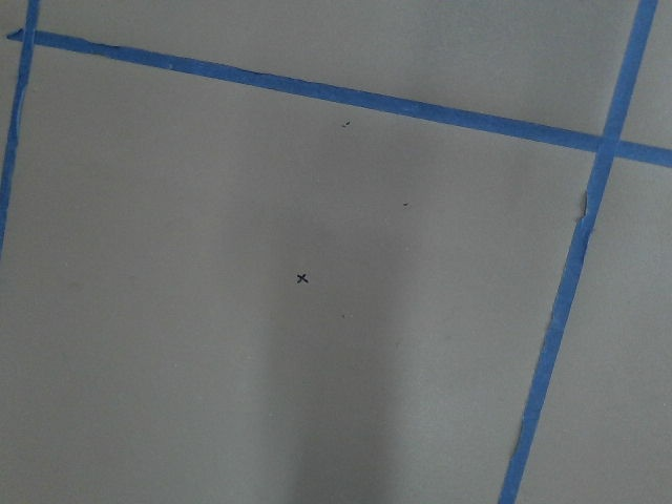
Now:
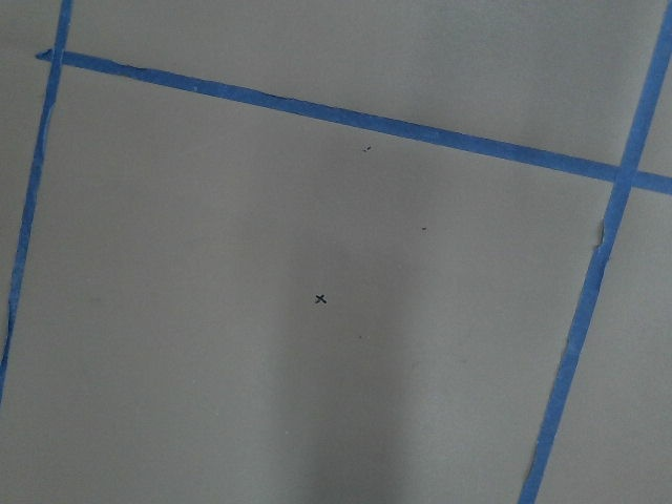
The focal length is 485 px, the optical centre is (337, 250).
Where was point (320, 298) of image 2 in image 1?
[302, 278]
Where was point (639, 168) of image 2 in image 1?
[622, 137]
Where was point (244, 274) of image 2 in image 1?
[224, 255]
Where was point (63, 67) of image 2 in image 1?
[35, 47]
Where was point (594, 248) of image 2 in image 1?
[578, 220]
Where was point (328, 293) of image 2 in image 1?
[309, 272]
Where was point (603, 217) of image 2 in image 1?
[586, 189]
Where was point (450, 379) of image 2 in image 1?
[435, 356]
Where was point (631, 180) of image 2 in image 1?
[614, 149]
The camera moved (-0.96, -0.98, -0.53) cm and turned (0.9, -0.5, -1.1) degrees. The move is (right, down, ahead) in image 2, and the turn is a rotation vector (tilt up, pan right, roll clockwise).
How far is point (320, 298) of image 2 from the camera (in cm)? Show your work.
Same point in image 1: (302, 278)
Lens distortion: small
Without the rotation = (302, 278) rotated by (-0.9, 0.5, 1.1) degrees = (306, 285)
Parallax in x = 306 - 320 = -14 px
Pixels from centre = 306 - 337 = -31 px
Depth = (focal length * move right - pixels from centre * move ahead) / parallax = (485 * (-0.96) - (-31) * (-0.53)) / (-14) = (-465.6 - 16.43) / (-14) = -482.03 / (-14) = 34.4 cm
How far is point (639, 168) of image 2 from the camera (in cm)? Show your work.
Same point in image 1: (622, 137)
Lens distortion: small
Without the rotation = (622, 137) rotated by (-0.9, 0.5, 1.1) degrees = (629, 150)
Parallax in y = 150 - 168 = -18 px
Pixels from centre = 150 - 250 = -100 px
Depth = (focal length * move down - pixels from centre * move ahead) / parallax = (485 * (-0.98) - (-100) * (-0.53)) / (-18) = (-475.3 - 53) / (-18) = -528.3 / (-18) = 29.3 cm
